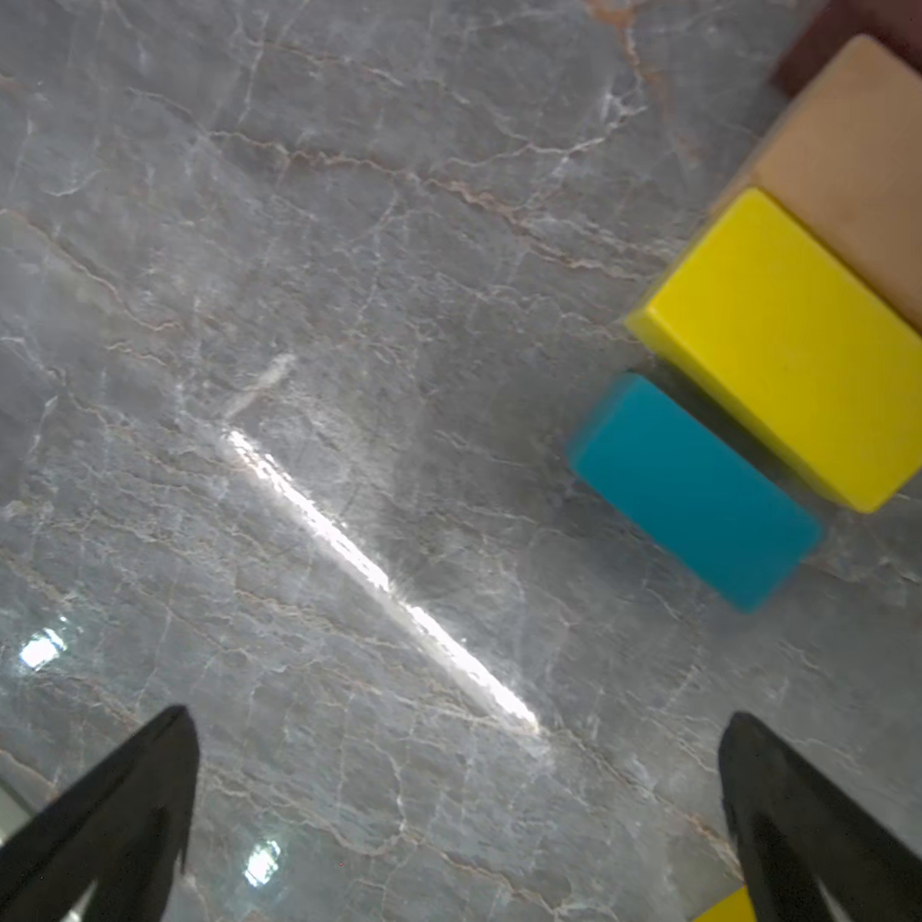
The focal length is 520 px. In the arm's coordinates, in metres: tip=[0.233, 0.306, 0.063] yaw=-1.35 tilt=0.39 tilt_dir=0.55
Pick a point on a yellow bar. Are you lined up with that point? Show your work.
Yellow bar: pixel (806, 346)
Spot straight below the gripper: (480, 617)
Offset right in the image ~ 0.067 m
Offset up in the image ~ 0.068 m
Image right, in the arm's axes = (cos(yaw), sin(yaw)) = (cos(-1.35), sin(-1.35)) = (0.219, -0.976)
Image up, in the arm's axes = (-sin(yaw), cos(yaw)) = (0.976, 0.219)
Move = offset right * image right + offset up * image up = 0.067 * (0.219, -0.976) + 0.068 * (0.976, 0.219) = (0.081, -0.051) m
Target = tip + move = (0.233, 0.306) + (0.081, -0.051) = (0.314, 0.255) m
Distance to move = sqrt(0.081**2 + (-0.051)**2) = 0.096 m
Lined up (within 0.02 m)? 0.096 >= 0.02, so no
